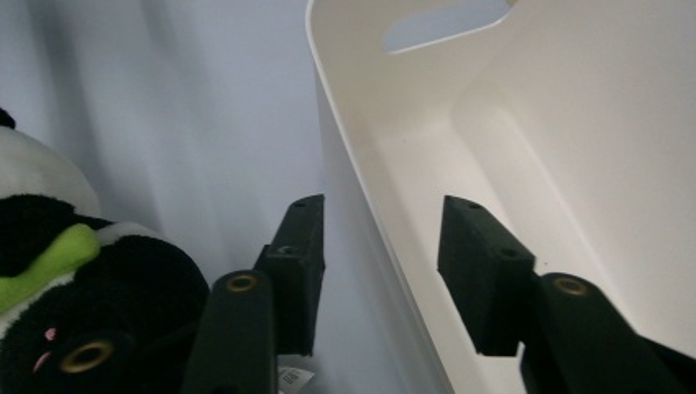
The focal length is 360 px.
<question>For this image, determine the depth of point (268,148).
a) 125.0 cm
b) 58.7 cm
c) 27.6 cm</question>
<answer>c) 27.6 cm</answer>
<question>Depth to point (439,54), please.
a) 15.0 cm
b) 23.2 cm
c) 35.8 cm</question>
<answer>b) 23.2 cm</answer>
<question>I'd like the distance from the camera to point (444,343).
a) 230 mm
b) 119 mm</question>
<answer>a) 230 mm</answer>
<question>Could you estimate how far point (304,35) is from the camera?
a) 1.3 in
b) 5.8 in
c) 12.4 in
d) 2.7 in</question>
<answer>c) 12.4 in</answer>
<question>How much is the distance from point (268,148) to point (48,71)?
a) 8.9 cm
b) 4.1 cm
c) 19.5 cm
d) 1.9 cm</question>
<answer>c) 19.5 cm</answer>
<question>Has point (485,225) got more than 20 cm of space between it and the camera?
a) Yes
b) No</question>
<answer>b) No</answer>
